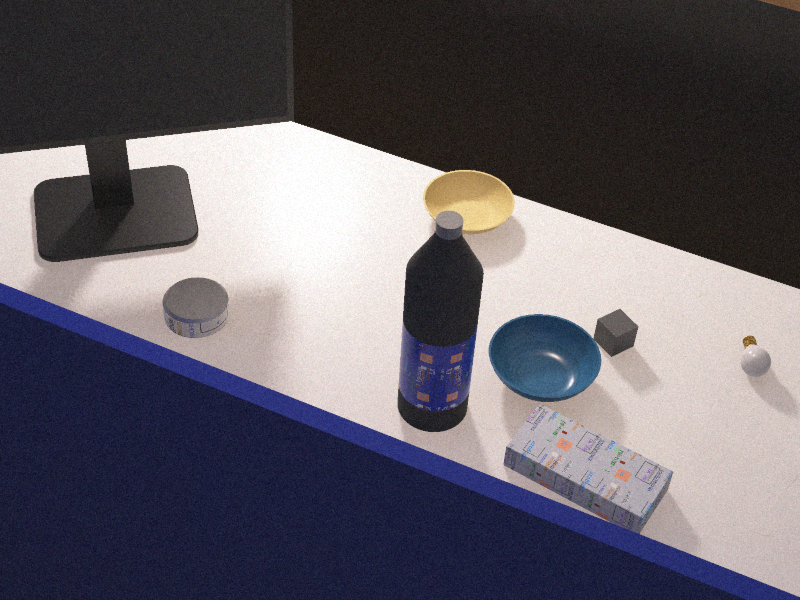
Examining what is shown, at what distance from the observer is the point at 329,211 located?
190.8 cm

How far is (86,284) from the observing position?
178.4 cm

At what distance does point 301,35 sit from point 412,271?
1032 millimetres

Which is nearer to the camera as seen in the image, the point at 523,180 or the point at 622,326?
the point at 622,326

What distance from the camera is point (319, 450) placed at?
1.090m

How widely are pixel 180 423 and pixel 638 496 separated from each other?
609 millimetres

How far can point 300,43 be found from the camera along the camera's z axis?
240.5 cm

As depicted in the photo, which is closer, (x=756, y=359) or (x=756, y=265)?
(x=756, y=359)

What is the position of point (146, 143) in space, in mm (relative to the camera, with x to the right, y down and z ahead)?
(-382, -236, 1998)

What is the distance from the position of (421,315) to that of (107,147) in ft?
1.871

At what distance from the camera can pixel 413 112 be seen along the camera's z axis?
2395 mm

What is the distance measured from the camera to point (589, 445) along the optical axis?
1580mm

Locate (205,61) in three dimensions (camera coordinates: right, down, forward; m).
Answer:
(-0.254, -0.311, 1.733)

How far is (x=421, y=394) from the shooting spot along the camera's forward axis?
1.586 m

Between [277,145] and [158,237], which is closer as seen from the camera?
[158,237]

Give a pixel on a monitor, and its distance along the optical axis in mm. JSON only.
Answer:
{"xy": [129, 93], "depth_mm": 1740}

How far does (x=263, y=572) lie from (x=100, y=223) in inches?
29.63

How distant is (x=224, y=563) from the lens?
4.219 ft

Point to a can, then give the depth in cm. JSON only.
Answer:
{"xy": [196, 307], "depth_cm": 171.4}
